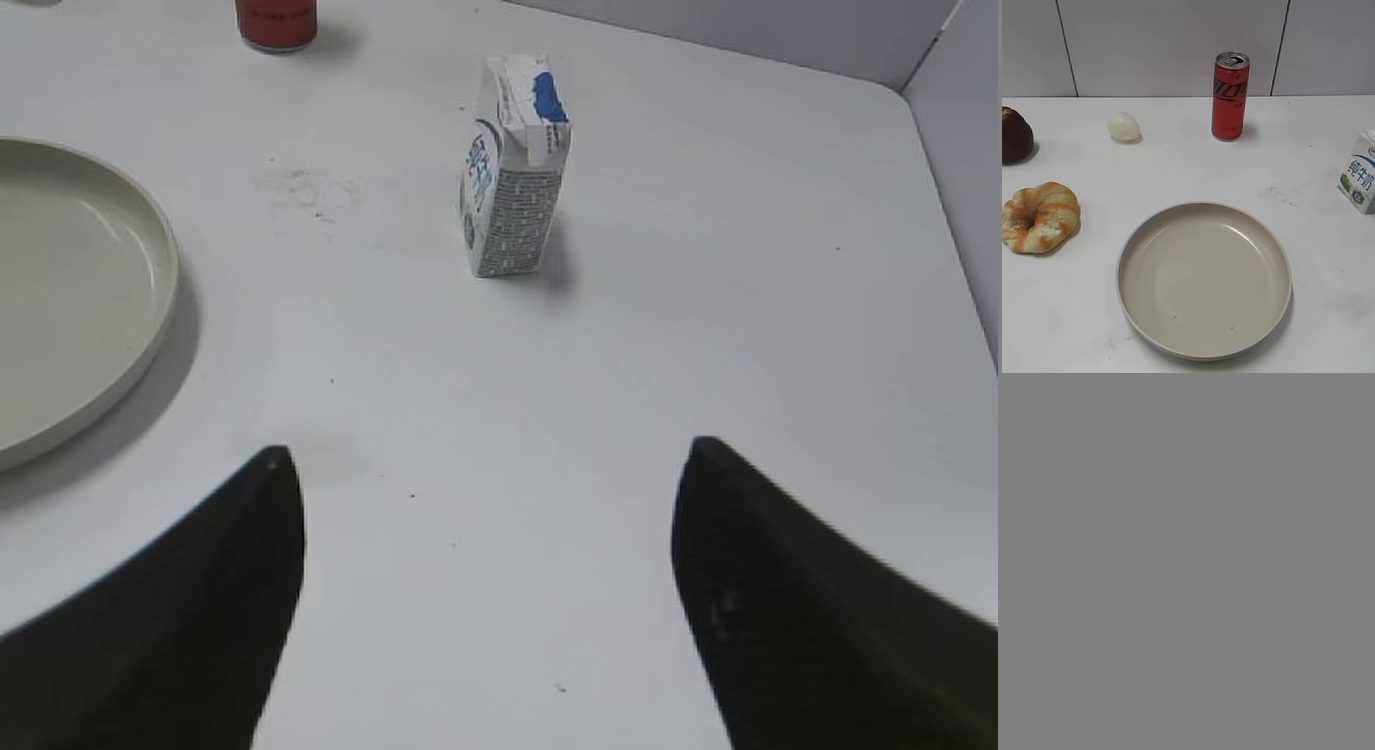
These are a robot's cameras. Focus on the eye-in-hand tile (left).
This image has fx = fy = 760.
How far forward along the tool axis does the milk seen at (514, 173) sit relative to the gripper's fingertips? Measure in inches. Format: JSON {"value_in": 11.3}
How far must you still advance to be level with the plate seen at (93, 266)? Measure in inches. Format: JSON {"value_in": 11.6}
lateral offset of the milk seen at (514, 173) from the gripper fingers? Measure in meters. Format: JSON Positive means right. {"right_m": 0.015}
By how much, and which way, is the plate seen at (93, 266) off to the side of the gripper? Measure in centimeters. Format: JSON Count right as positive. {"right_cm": -20.6}
